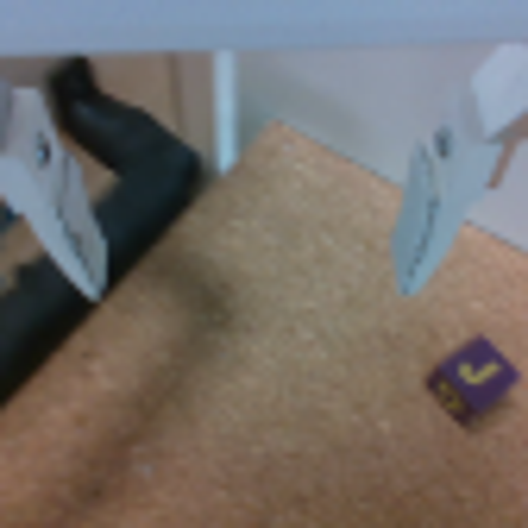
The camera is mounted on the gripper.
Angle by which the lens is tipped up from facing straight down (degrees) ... 28
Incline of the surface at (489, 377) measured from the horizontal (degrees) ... 3
